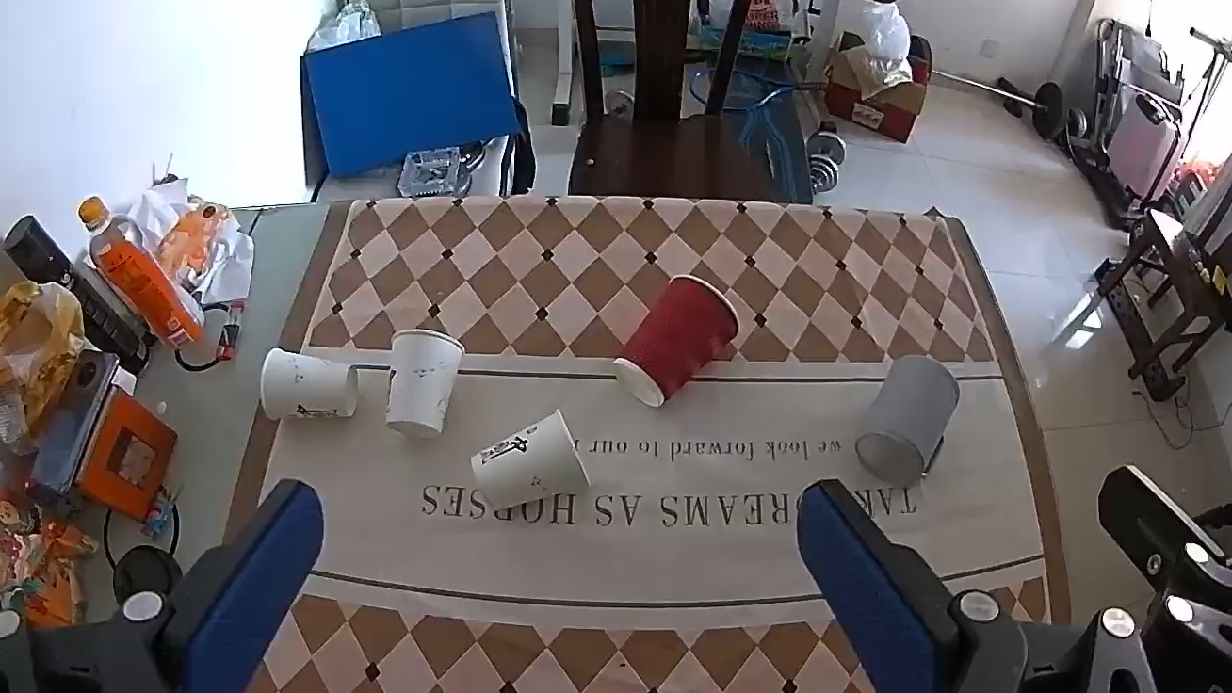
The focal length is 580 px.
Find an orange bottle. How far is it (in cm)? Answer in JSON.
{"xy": [138, 275], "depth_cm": 51.5}
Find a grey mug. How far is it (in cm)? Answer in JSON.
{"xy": [908, 416], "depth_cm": 45.5}
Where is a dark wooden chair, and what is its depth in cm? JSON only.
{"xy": [661, 54], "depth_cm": 122.9}
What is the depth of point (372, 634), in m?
0.440
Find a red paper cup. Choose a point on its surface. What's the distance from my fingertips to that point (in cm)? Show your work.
Where the fingertips would meet: pixel (554, 466), depth ≈ 13.1 cm
Red paper cup: pixel (680, 350), depth ≈ 52.8 cm
Ahead = object depth - fingertip depth = 52.8 - 13.1 = 39.7 cm
Right of the fingertips ≈ 11.6 cm
Down from the fingertips ≈ -0.2 cm
Straight-line distance = sqrt(ahead^2 + right^2 + down^2) = sqrt(39.7^2 + 11.6^2 + (-0.2)^2) = 41.4 cm
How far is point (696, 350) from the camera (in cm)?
53.4
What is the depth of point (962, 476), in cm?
48.7
